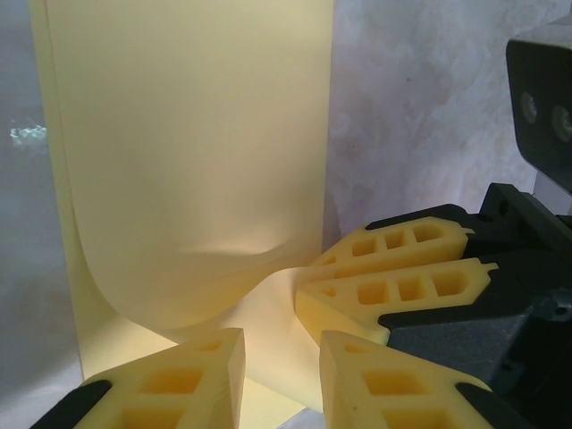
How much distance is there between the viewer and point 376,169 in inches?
6.88

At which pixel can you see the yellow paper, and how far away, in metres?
(197, 161), 0.106 metres

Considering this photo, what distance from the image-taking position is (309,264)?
6.02 inches

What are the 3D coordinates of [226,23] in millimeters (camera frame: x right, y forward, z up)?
(-16, 103, 57)

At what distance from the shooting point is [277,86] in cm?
12.1

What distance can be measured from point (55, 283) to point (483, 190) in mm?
313

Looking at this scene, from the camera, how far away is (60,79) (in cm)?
7.8

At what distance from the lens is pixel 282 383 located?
136 mm

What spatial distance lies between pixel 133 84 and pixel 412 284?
0.10 metres

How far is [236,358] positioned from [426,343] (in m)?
0.05

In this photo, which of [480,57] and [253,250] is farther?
[480,57]

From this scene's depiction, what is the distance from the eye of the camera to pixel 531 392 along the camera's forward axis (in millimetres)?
103

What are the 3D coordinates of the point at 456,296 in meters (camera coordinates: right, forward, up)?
(0.051, 0.102, -0.023)

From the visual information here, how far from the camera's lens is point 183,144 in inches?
4.01

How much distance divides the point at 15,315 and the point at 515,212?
0.510 ft

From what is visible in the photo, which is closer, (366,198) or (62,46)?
(62,46)

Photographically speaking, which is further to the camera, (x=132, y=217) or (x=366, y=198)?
(x=366, y=198)

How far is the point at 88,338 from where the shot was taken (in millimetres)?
94
